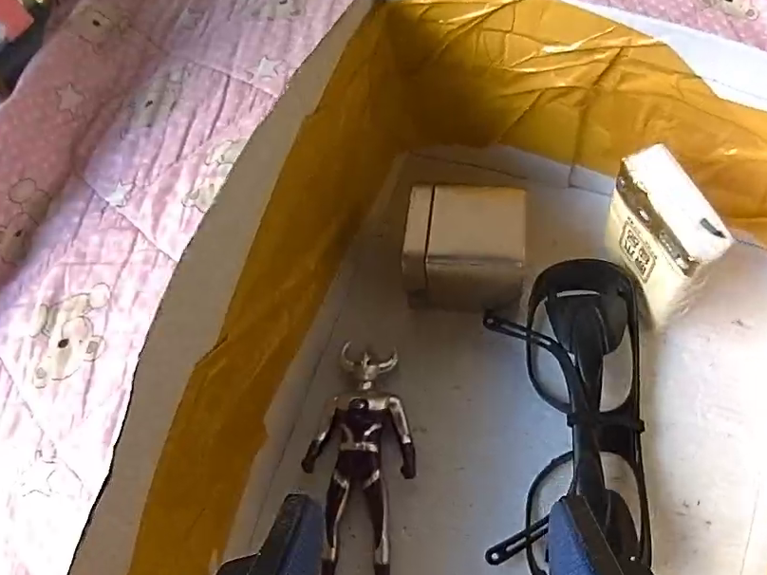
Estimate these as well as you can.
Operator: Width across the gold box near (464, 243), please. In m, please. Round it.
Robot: 0.05 m
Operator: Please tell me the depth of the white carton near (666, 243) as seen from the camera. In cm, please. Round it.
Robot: 22 cm
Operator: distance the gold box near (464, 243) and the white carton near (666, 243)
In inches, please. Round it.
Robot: 3 in
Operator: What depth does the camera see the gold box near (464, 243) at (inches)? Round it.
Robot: 9 in
